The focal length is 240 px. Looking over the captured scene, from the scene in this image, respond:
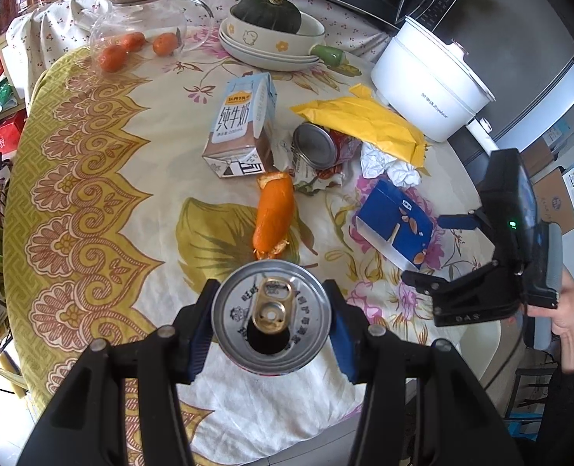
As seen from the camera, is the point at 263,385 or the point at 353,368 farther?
the point at 263,385

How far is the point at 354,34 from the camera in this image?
1.286ft

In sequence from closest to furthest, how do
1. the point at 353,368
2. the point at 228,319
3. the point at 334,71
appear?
the point at 353,368 < the point at 228,319 < the point at 334,71

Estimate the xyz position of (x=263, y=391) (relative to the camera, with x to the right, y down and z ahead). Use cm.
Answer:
(-1.6, 12.2, 15.3)

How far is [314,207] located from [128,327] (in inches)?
7.65

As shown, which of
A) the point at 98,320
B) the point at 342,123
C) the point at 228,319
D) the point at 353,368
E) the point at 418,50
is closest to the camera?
the point at 353,368

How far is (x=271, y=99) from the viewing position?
0.22 m

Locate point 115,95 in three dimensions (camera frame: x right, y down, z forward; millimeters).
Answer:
(-201, -164, 192)

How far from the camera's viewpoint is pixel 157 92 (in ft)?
0.70

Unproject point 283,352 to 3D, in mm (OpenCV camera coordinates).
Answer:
(-1, 48, 87)

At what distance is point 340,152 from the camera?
0.701ft

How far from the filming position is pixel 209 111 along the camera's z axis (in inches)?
9.01

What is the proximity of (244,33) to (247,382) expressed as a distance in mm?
385

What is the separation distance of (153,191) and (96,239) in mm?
65

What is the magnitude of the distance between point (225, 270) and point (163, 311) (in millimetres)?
58

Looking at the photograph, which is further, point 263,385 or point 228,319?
point 263,385

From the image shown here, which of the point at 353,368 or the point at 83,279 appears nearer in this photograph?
the point at 353,368

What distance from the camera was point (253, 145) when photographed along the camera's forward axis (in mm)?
166

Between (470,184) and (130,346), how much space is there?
1.962 feet

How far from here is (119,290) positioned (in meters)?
0.14

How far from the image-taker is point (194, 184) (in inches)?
7.61

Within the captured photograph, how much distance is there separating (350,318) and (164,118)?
246mm

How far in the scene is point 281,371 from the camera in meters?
0.08
